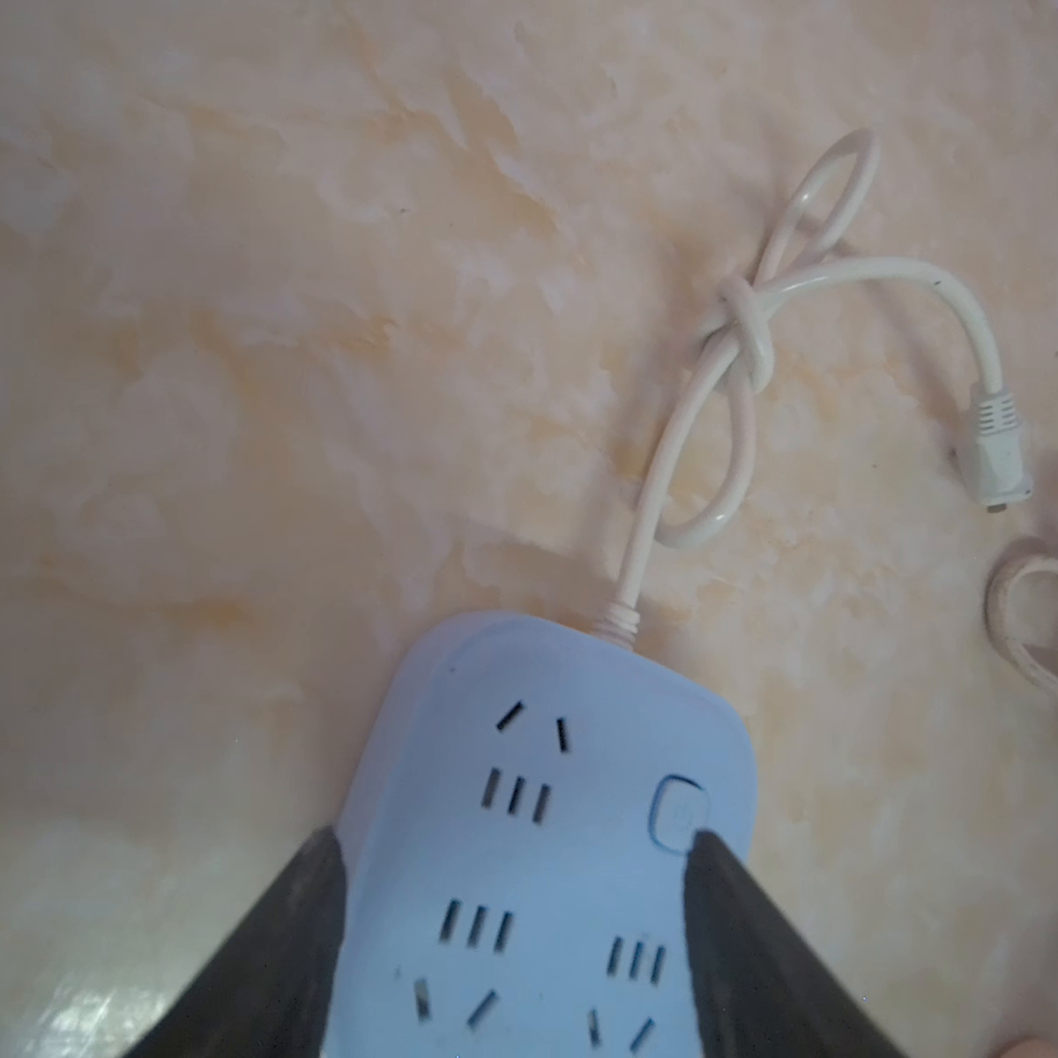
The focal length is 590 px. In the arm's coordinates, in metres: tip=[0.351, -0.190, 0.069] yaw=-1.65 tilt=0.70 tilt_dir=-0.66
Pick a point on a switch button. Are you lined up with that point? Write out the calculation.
Switch button: at (680, 809)
Going straight down, the gripper lands at: (454, 805)
Gap right in the image ≈ 0.056 m
Gap up in the image ≈ -0.009 m
Image right, in the arm's axes = (cos(yaw), sin(yaw)) = (cos(-1.65), sin(-1.65)) = (-0.079, -0.997)
Image up, in the arm's axes = (-sin(yaw), cos(yaw)) = (0.997, -0.079)
Move = gap right × image right + gap up × image up = 0.056 × (-0.079, -0.997) + (-0.009) × (0.997, -0.079) = (-0.013, -0.055) m
Target = tip + move = (0.351, -0.190) + (-0.013, -0.055) = (0.338, -0.245) m
Distance to move = √((-0.013)² + (-0.055)²) = 0.057 m
Lined up (within 0.02 m)? 0.057 ≥ 0.02, so no
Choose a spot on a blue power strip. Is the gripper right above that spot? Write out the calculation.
Blue power strip: at (567, 734)
Going straight down, the gripper lands at: (454, 805)
Gap right in the image ≈ 0.026 m
Gap up in the image ≈ 0.010 m
Image right, in the arm's axes = (cos(yaw), sin(yaw)) = (cos(-1.65), sin(-1.65)) = (-0.079, -0.997)
Image up, in the arm's axes = (-sin(yaw), cos(yaw)) = (0.997, -0.079)
Move = gap right × image right + gap up × image up = 0.026 × (-0.079, -0.997) + 0.010 × (0.997, -0.079) = (0.008, -0.027) m
Target = tip + move = (0.351, -0.190) + (0.008, -0.027) = (0.359, -0.217) m
Distance to move = √(0.008² + (-0.027)²) = 0.028 m
Lined up (within 0.02 m)? 0.028 ≥ 0.02, so no
